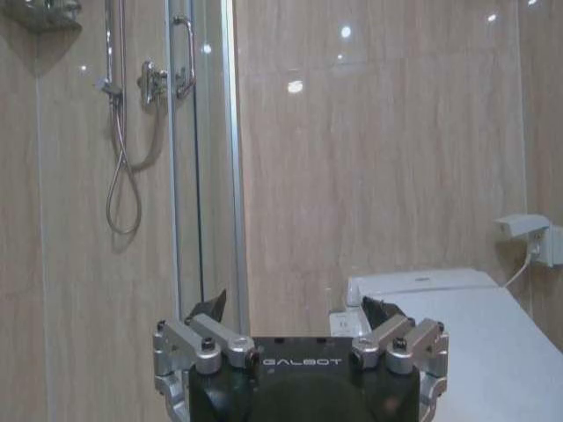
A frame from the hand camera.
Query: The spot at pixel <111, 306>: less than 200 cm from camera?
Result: yes
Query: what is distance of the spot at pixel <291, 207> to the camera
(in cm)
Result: 109.3 cm
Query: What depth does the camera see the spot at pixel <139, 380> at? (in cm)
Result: 110.8 cm
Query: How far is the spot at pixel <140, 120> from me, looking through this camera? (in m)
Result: 1.172 m
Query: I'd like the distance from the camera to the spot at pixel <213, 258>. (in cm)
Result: 91.2 cm
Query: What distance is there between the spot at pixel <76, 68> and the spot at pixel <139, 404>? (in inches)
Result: 42.1 in
